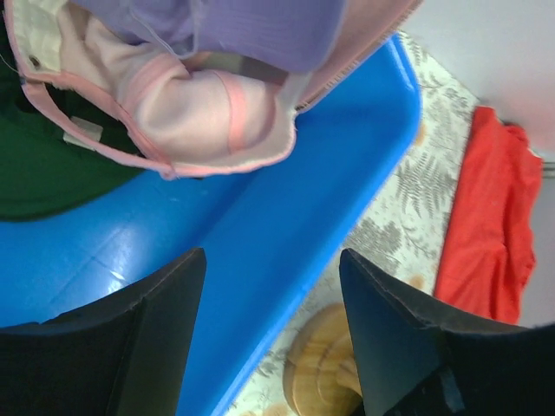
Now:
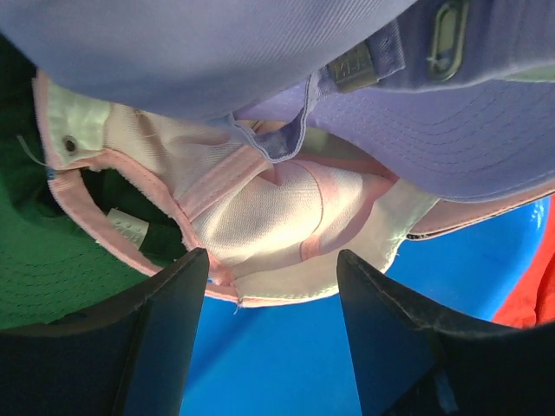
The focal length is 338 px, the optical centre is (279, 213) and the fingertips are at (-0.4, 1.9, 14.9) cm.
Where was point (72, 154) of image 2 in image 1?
[37, 68]
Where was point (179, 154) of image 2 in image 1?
[116, 70]
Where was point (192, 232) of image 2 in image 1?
[133, 124]
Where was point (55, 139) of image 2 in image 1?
[23, 52]
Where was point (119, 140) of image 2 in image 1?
[72, 66]
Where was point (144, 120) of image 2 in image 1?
[88, 49]
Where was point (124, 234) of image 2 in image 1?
[84, 133]
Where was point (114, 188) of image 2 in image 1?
[74, 103]
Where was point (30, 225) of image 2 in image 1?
[14, 126]
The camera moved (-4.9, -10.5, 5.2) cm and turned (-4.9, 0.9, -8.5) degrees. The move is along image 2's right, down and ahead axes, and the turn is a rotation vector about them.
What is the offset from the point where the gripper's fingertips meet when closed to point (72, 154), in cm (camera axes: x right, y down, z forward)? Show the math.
Same point in image 1: (37, 68)
Lens distortion: small
With the camera's turn undone = (37, 68) rotated by (4.9, -0.9, 8.5) degrees = (45, -7)
Shift in y = -7 - 154 = -161 px
Pixels from centre = -7 - 213 = -220 px
Depth = (focal length * move down - pixels from centre * move ahead) / shift = (338 * (-10.5) - (-220) * 5.2) / (-161) = (-3549 - (-1144)) / (-161) = -2405 / (-161) = 14.9 cm
Right of the camera = (x - centre x) * depth / focal length = (72 - 279) * 14.9 / 338 = -9.1 cm
Down from the camera = (y - centre y) * depth / focal length = (154 - 213) * 14.9 / 338 = -2.6 cm
From the fingertips = (right, down, depth) - fingertips = (-9.1, -2.6, 14.9) - (-0.4, 1.9, 14.9) = (-8.7, -4.5, 0.0) cm
If I closed now, would that point be between the fingertips? no
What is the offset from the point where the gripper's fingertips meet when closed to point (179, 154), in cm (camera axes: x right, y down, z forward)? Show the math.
Same point in image 1: (116, 70)
Lens distortion: small
With the camera's turn undone = (116, 70) rotated by (4.9, -0.9, 8.5) degrees = (128, 9)
Shift in y = 9 - 154 = -145 px
Pixels from centre = 9 - 213 = -204 px
Depth = (focal length * move down - pixels from centre * move ahead) / shift = (338 * (-10.5) - (-204) * 5.2) / (-145) = (-3549 - (-1060.8)) / (-145) = -2488.2 / (-145) = 17.2 cm
Right of the camera = (x - centre x) * depth / focal length = (179 - 279) * 17.2 / 338 = -5.1 cm
Down from the camera = (y - centre y) * depth / focal length = (154 - 213) * 17.2 / 338 = -3.0 cm
From the fingertips = (right, down, depth) - fingertips = (-5.1, -3.0, 17.2) - (-0.4, 1.9, 14.9) = (-4.7, -4.9, 2.3) cm
If I closed now, would that point be between the fingertips? no
